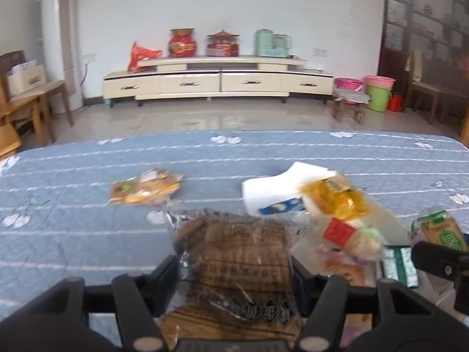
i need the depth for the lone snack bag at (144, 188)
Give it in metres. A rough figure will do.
About 0.40 metres.
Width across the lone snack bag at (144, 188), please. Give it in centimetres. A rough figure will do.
About 5 centimetres.
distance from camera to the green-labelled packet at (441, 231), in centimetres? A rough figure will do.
About 17 centimetres.
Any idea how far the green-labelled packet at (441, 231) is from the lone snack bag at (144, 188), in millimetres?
About 366 millimetres.
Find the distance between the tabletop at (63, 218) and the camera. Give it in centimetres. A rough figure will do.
About 39 centimetres.
